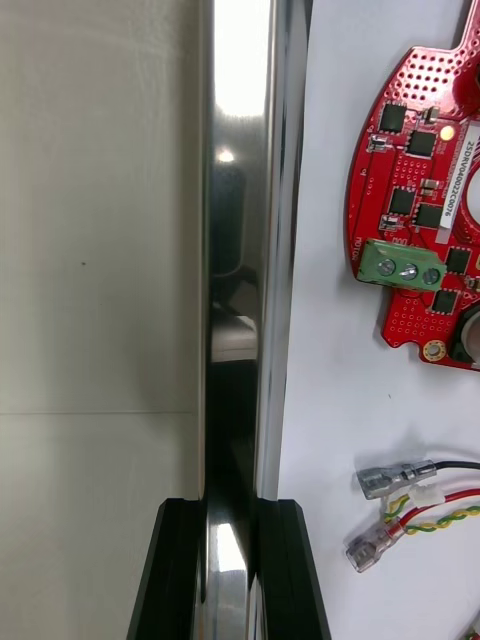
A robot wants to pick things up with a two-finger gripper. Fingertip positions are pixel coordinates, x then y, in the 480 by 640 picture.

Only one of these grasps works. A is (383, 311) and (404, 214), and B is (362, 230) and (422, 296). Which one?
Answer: A

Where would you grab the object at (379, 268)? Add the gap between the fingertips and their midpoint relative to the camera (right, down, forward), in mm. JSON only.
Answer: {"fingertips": [[385, 323], [414, 201]], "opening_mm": 34, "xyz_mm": [46, -15, 108]}

